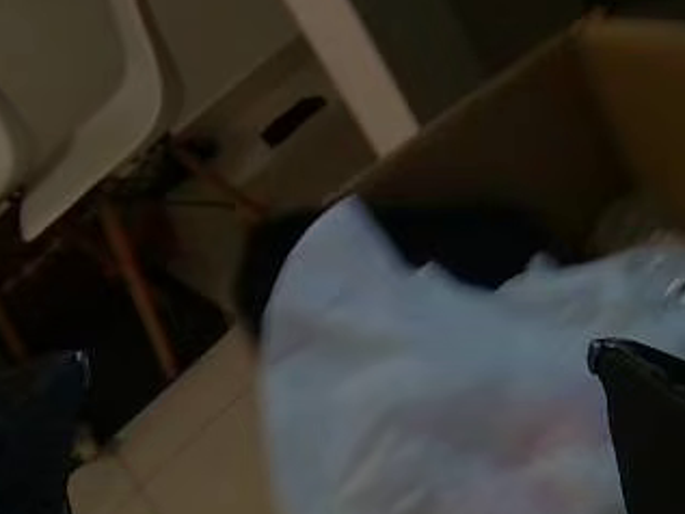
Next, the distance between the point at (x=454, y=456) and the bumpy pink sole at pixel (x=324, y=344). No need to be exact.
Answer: This photo doesn't show any bumpy pink sole.
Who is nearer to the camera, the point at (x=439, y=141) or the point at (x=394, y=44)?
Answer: The point at (x=439, y=141) is in front.
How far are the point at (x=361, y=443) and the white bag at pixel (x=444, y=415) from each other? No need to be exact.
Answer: Roughly 31 mm in a straight line.
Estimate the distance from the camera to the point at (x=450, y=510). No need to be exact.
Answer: I'd say 303 mm.
